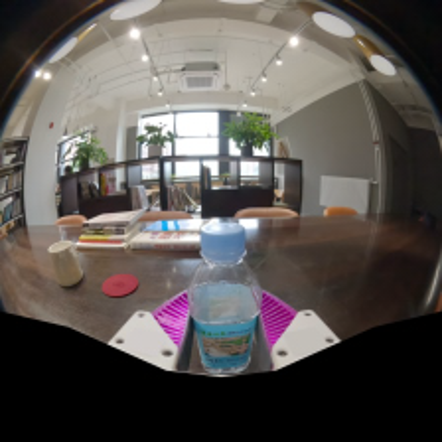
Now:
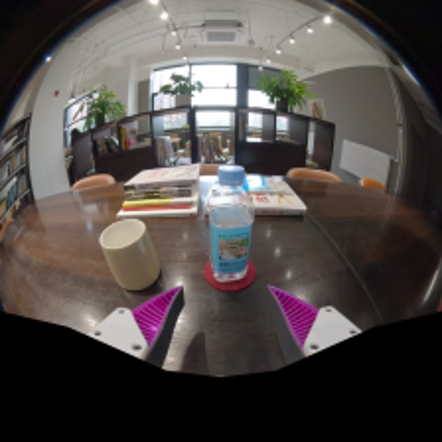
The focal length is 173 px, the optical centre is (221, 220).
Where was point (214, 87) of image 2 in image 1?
[195, 137]
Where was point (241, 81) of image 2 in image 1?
[222, 130]
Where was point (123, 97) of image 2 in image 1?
[111, 143]
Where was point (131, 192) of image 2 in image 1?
[86, 228]
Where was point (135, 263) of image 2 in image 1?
[63, 264]
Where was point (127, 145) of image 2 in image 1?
[106, 191]
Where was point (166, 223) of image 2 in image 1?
[102, 253]
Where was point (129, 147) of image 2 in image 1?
[107, 193]
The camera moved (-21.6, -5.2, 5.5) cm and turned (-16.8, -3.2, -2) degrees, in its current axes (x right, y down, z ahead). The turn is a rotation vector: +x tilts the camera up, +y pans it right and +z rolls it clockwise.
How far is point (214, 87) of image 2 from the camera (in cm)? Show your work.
Same point in image 1: (195, 137)
Lens distortion: too large to triangulate
Depth by eye: about 446.6 cm
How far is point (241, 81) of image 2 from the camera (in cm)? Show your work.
Same point in image 1: (222, 130)
Lens distortion: too large to triangulate
Depth by eye: about 437.3 cm
